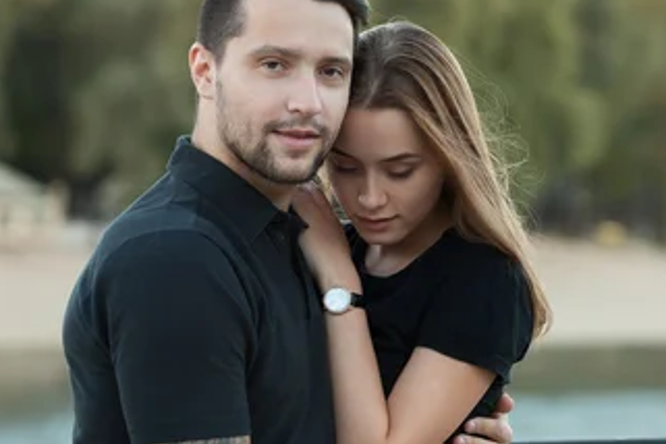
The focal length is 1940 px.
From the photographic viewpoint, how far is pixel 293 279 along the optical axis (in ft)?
8.24

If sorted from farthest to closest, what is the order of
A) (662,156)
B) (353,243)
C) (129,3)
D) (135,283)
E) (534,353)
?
(662,156)
(129,3)
(534,353)
(353,243)
(135,283)

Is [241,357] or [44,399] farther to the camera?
[44,399]

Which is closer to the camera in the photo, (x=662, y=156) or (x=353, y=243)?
(x=353, y=243)

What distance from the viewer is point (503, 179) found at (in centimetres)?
274

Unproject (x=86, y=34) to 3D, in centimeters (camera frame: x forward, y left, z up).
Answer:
(4876, 615, 468)

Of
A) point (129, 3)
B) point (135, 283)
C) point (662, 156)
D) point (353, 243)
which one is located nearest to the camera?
point (135, 283)

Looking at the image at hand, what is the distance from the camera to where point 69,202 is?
51.3 meters

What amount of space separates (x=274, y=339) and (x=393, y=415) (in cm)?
23

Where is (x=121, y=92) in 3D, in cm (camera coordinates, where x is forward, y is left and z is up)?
(4466, 483, 296)

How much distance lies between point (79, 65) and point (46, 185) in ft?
12.8

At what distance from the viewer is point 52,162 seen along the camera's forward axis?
50767mm

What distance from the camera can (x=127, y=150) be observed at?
44680 millimetres

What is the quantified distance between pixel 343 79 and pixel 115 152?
42.8 meters

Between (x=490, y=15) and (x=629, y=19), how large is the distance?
967 centimetres

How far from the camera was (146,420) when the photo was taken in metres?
2.27

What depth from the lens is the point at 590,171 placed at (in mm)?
59033

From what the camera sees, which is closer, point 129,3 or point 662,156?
point 129,3

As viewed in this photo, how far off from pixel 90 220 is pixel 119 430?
159ft

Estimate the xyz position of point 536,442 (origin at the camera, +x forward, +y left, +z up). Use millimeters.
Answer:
(2841, -299, -325)

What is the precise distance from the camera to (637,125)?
58.8 m

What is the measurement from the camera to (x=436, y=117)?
261 centimetres

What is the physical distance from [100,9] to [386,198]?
45333 millimetres
